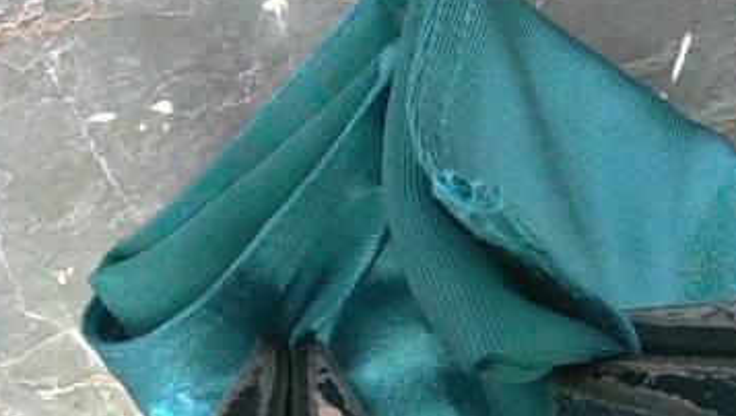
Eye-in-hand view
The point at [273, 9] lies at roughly 153 millimetres from the camera.
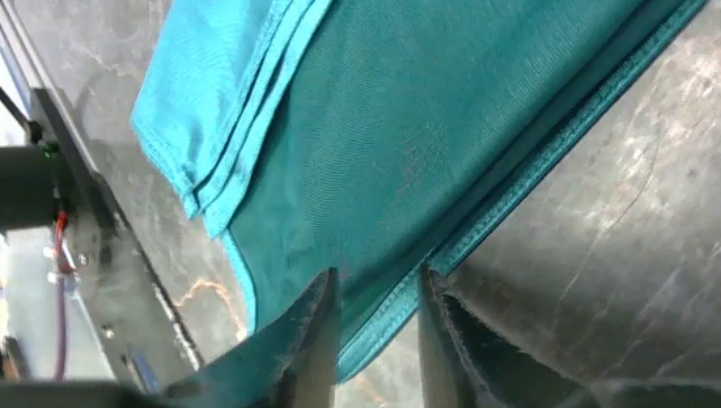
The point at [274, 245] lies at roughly 216 millimetres from the camera.
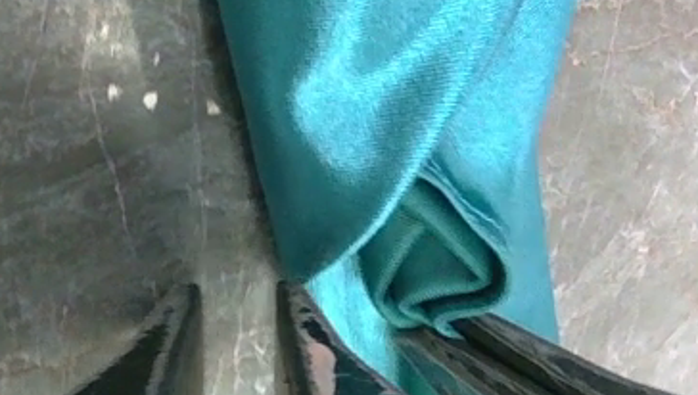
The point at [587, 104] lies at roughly 256 millimetres from the camera.
